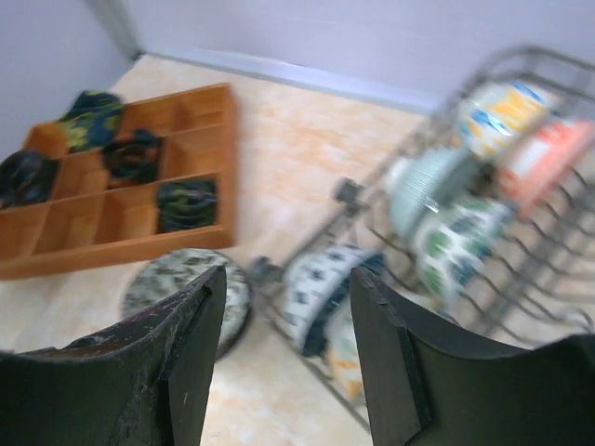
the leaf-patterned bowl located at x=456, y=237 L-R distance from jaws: right: 13.3 cm
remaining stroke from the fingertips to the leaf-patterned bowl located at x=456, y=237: 10.2 cm
